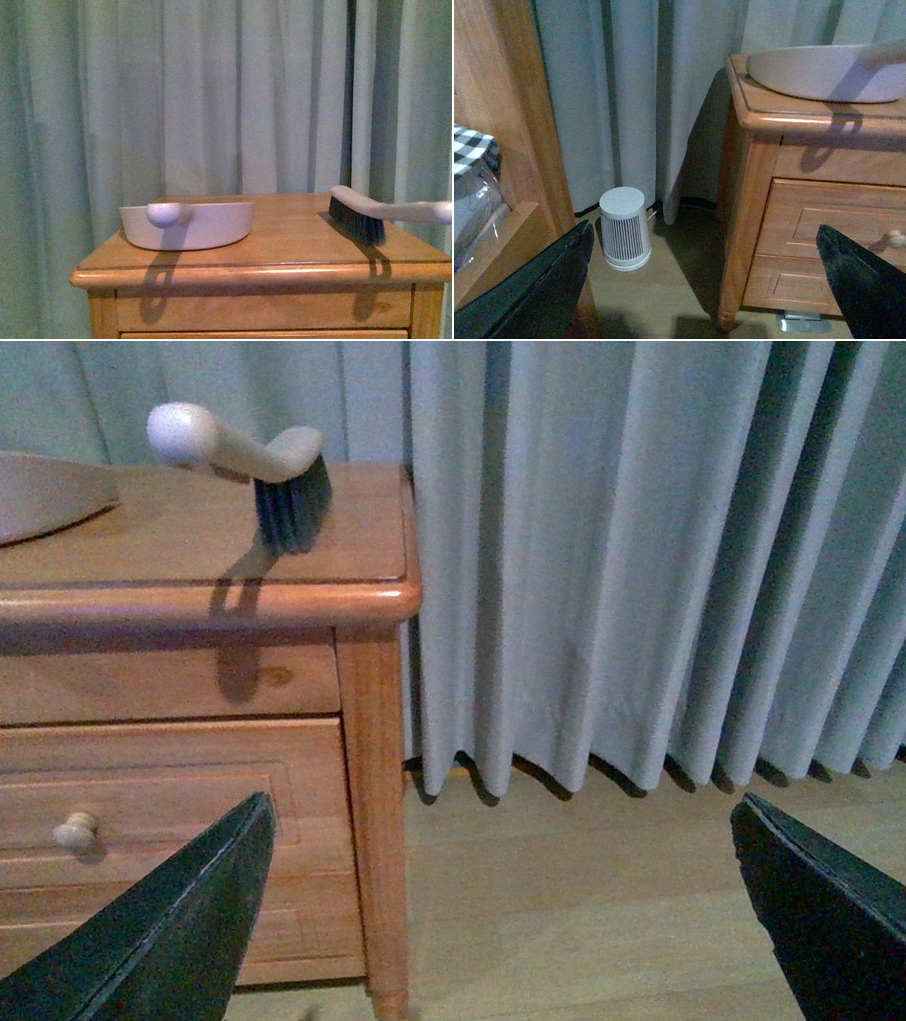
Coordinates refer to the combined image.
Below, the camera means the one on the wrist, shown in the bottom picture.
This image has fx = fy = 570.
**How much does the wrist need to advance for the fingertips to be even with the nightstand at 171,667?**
23.7 centimetres

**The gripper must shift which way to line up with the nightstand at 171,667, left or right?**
left

